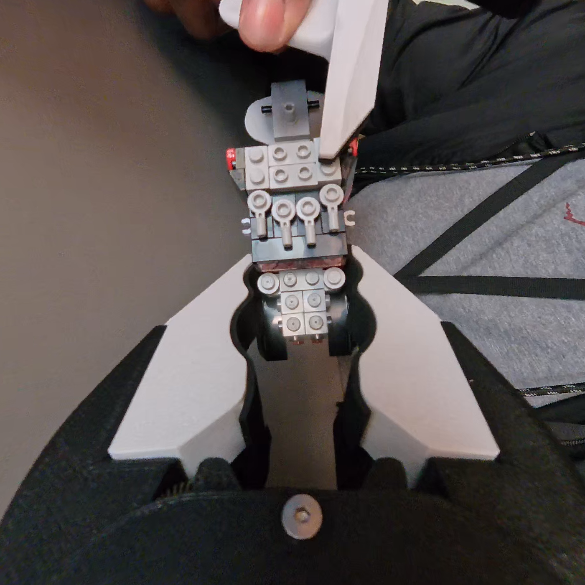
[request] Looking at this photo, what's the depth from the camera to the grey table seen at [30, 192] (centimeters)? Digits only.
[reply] 10.8
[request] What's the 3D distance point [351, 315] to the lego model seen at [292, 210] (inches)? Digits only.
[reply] 1.5
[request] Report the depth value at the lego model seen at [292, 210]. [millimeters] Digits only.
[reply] 110
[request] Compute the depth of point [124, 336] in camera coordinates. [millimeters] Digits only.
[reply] 122
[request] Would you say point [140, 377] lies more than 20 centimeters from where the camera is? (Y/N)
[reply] N
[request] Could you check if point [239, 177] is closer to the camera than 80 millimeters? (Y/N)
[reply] N
